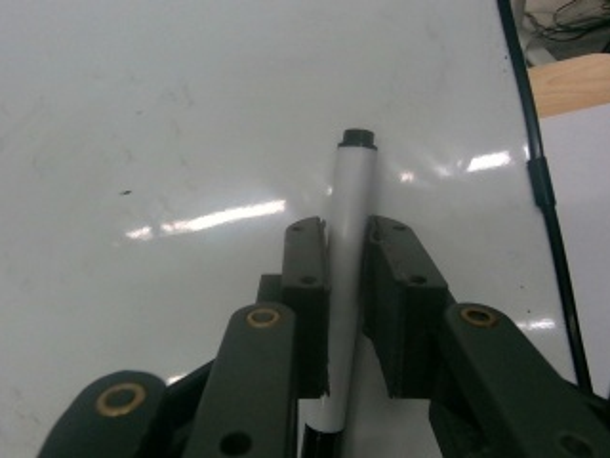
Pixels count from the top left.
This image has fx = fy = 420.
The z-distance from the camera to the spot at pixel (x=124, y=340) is 4.7 inches.
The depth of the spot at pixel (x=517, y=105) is 4.2 inches.
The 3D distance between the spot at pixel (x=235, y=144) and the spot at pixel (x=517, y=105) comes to 3.0 inches.
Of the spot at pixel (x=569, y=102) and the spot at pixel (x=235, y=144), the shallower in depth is the spot at pixel (x=235, y=144).
